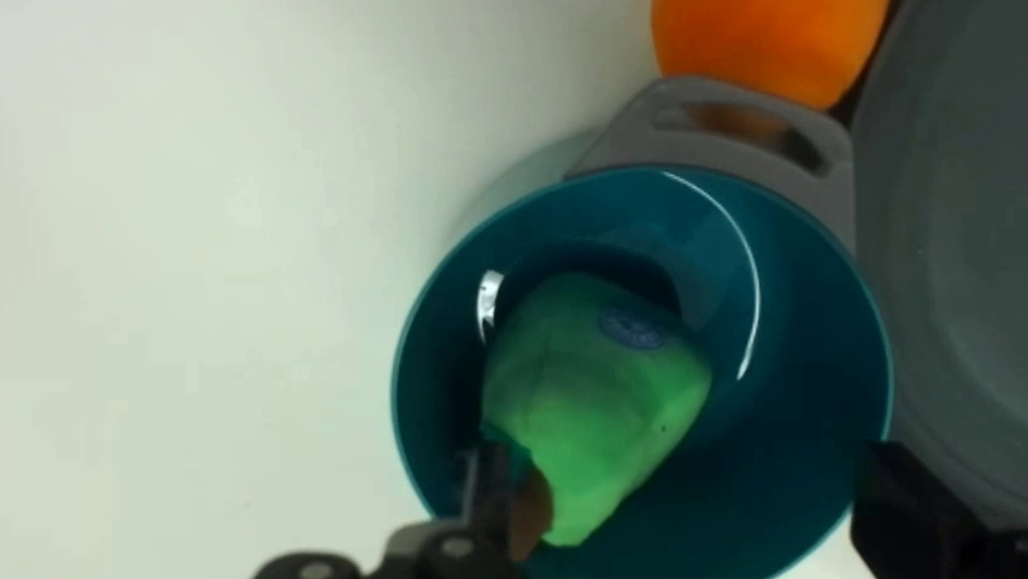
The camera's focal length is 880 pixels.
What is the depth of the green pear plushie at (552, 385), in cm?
23.8
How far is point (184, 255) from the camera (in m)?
0.280
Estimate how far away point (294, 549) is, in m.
0.324
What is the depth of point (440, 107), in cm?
26.1
